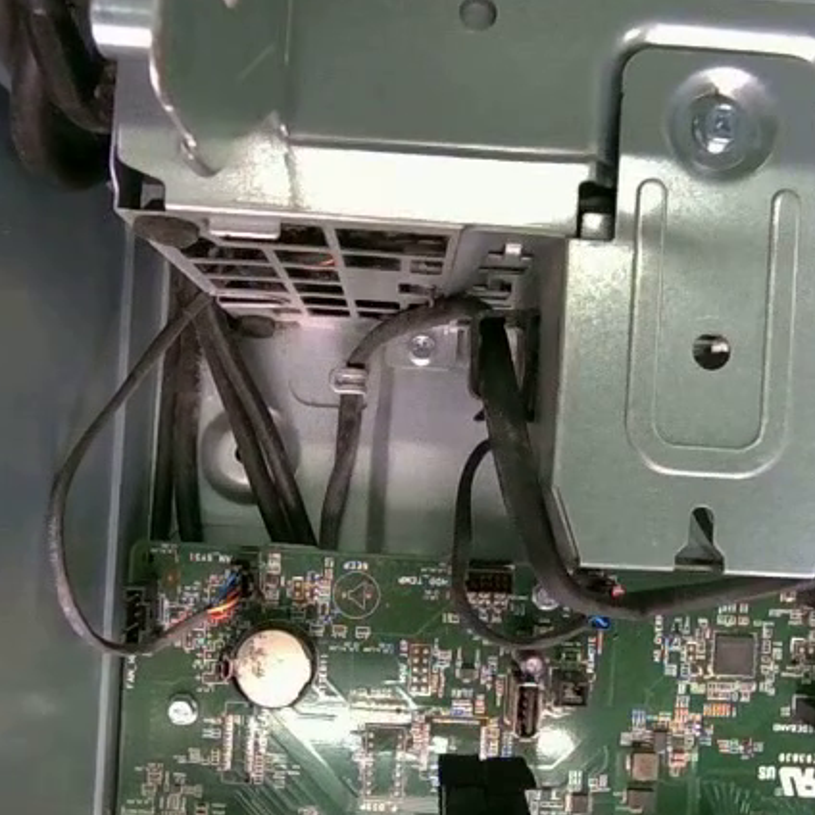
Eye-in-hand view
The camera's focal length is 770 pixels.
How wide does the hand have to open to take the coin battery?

About 0.9 inches, judging by the image.

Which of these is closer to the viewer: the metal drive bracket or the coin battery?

That's the metal drive bracket.

